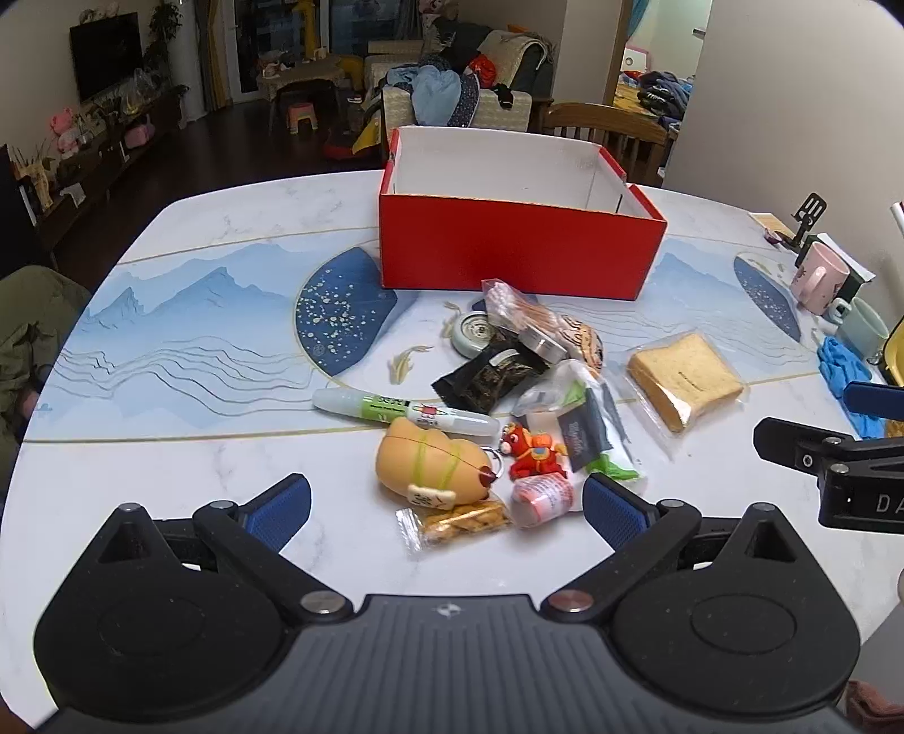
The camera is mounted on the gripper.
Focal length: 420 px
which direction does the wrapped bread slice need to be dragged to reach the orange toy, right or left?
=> left
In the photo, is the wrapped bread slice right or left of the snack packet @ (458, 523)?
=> right
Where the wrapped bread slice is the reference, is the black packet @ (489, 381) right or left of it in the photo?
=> left
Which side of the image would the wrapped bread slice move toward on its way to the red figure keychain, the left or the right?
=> left
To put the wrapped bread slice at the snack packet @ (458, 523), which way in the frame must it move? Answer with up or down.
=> down
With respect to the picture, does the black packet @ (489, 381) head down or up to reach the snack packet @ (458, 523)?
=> down
